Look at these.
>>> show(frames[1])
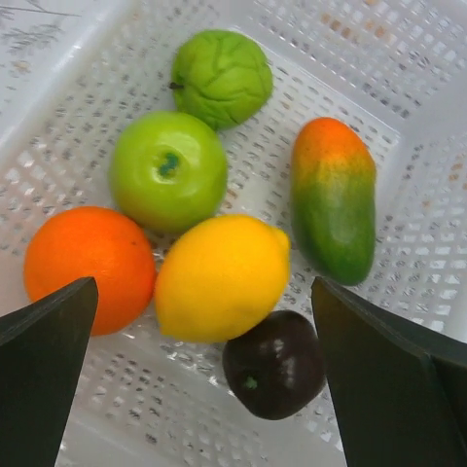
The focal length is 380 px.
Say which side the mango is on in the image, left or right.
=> Right.
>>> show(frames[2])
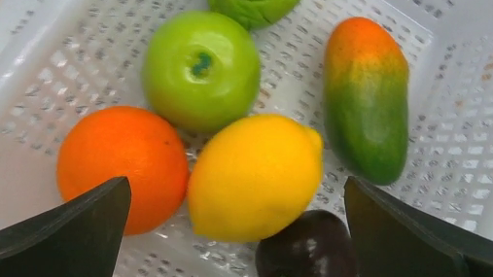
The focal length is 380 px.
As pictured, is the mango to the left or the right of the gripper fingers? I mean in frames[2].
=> Right.
